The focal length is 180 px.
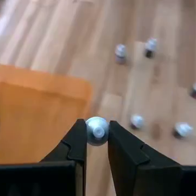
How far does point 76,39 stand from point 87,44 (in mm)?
33

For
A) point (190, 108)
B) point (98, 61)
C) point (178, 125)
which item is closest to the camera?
point (178, 125)

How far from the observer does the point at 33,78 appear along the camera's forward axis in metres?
0.386

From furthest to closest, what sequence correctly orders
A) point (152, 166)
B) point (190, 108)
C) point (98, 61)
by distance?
point (98, 61), point (190, 108), point (152, 166)

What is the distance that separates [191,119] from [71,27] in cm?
34.0

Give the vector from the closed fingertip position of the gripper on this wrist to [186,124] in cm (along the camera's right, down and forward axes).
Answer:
(14.1, 2.4, 18.8)

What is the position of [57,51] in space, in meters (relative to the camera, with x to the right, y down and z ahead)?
(-0.095, -0.109, 0.412)

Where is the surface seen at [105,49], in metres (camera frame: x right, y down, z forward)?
(0.016, -0.111, 0.410)

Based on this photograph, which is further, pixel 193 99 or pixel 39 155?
pixel 193 99

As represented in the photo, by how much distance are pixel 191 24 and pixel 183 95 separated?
0.191 metres

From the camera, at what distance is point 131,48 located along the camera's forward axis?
1.339 ft

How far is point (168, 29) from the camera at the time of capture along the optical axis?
1.400ft

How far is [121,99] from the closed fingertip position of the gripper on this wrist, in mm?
256

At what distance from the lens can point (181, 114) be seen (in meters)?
0.345

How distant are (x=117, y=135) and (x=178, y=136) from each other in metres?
0.285

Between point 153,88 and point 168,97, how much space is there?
0.033 meters

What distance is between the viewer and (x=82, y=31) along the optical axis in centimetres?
43.4

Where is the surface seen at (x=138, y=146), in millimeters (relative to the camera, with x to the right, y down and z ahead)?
(16, 20, 74)

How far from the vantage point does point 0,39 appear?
43.4cm

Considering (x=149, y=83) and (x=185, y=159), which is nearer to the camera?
(x=185, y=159)

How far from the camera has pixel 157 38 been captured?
0.417 m

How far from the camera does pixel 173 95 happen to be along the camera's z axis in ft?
1.183

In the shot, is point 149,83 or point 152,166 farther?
point 149,83

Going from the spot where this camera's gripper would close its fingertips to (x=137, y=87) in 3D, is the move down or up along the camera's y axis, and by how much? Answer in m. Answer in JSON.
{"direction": "up", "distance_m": 0.041}

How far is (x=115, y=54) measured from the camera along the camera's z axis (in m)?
0.403

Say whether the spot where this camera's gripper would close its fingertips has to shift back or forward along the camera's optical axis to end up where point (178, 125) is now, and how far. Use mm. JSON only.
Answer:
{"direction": "forward", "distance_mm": 200}

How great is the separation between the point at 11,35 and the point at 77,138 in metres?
0.453
